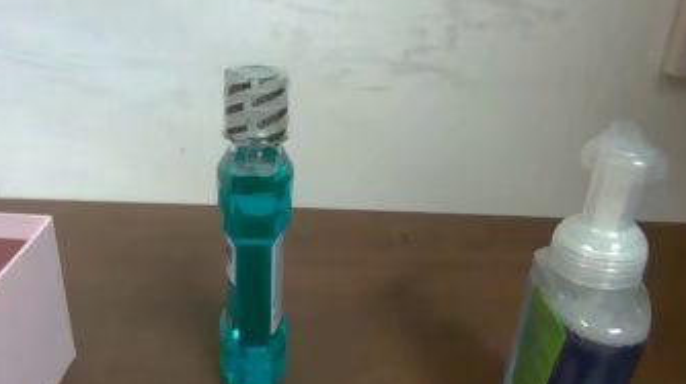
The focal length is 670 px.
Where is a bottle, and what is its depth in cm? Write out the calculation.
Location: (586, 321)
Edge pixels: (528, 291), (649, 321)
Size in pixels = √((649 - 528)² + (321 - 291)²) = 125 px
Actual size ≈ 5.6 cm
Depth = focal length × actual size / size in pixels = 670 × 5.6 / 125 = 30.0 cm
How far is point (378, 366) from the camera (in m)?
0.419
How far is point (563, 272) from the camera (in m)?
0.305
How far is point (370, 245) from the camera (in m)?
0.571
